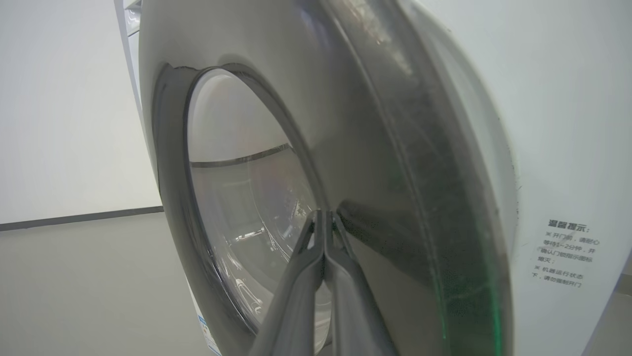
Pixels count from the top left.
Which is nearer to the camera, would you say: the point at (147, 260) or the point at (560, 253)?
The point at (560, 253) is nearer the lens.

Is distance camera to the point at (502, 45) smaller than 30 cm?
yes

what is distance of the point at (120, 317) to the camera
70.9 cm, roughly.

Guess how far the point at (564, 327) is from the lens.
Roughly 14.2 cm.

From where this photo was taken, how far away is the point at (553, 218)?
Estimated at 13.3 cm.

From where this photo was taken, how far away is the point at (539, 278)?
About 14.5 cm.

